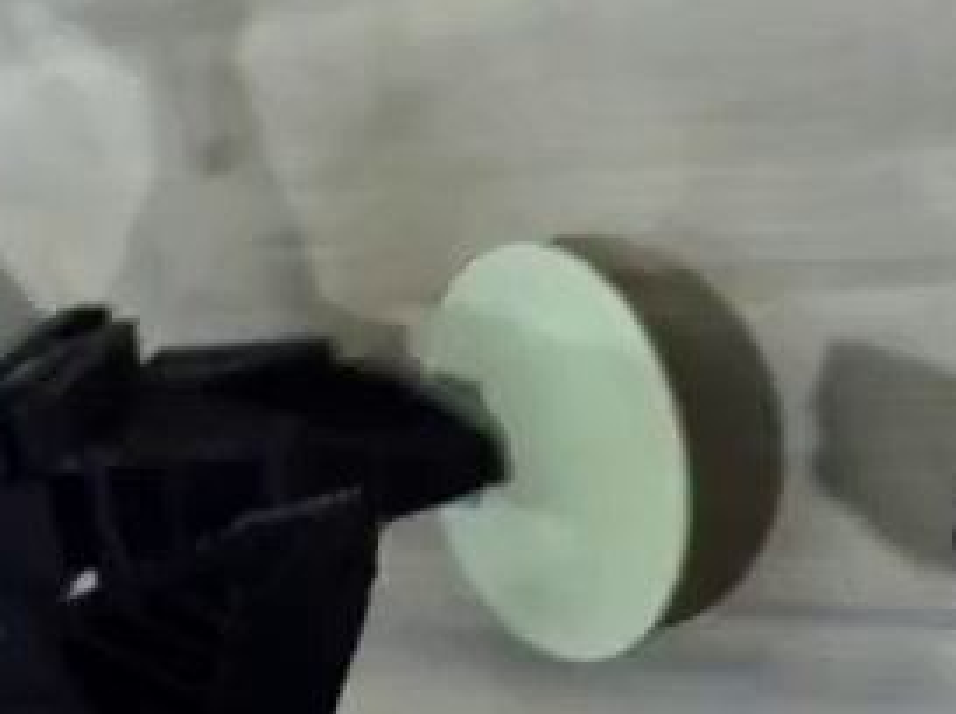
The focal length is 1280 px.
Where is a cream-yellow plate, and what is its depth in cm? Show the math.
Pixel: (569, 544)
Edge pixels: (533, 247), (587, 660)
Size in pixels = sqrt((587 - 533)^2 + (660 - 247)^2) = 417 px
Real size ≈ 11.1 cm
Distance from the camera = focal length * real size / size in pixels = 1280 * 11.1 / 417 = 34.1 cm
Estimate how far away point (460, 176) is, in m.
0.37
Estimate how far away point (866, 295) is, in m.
0.32
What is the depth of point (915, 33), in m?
0.31
